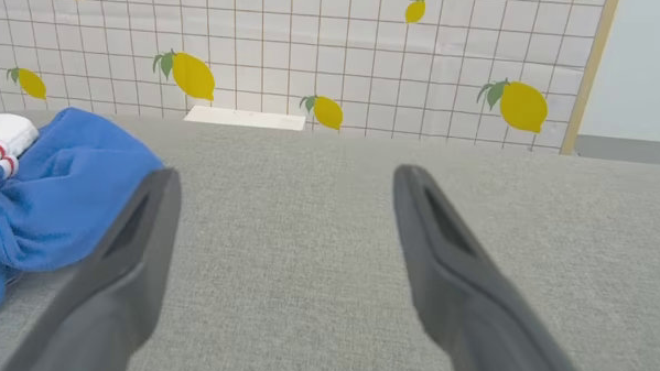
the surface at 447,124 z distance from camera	0.99 m
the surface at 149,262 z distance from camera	0.08 m
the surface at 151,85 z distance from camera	0.98 m
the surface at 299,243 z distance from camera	0.32 m
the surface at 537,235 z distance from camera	0.35 m
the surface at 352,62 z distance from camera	0.94 m
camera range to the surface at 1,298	0.25 m
